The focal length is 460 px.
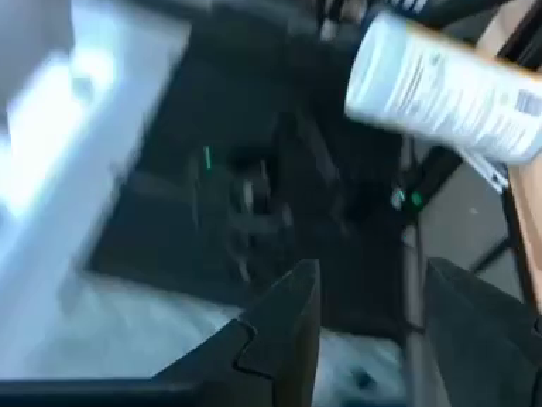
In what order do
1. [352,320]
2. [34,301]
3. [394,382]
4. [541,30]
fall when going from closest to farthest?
[541,30] → [394,382] → [352,320] → [34,301]

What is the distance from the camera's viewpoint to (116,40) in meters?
3.877

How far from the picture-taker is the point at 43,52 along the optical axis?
3.723 m

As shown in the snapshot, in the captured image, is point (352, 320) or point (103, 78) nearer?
point (352, 320)

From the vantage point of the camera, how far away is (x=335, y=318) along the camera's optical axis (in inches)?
94.47

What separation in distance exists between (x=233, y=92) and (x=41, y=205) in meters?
1.457

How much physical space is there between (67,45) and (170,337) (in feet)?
9.297

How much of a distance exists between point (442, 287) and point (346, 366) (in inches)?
91.03

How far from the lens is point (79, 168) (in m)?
3.412

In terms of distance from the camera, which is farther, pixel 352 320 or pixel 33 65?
pixel 33 65

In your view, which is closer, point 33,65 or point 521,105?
point 521,105

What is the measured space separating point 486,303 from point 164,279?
7.617 feet

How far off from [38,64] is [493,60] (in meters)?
3.895

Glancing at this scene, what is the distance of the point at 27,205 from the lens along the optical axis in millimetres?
3210

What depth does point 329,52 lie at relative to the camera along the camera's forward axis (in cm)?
55.1

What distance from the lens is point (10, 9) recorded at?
130.40 inches

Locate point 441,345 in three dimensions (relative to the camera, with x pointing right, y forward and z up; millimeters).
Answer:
(38, 98, -32)

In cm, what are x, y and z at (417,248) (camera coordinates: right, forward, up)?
(92.2, 279.3, -28.0)

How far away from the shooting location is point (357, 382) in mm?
1687

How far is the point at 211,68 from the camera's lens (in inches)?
132.91

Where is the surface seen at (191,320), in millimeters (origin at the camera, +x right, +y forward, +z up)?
(-365, 2238, -550)

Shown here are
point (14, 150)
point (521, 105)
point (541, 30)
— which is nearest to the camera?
point (521, 105)

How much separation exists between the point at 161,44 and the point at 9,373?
100.05 inches
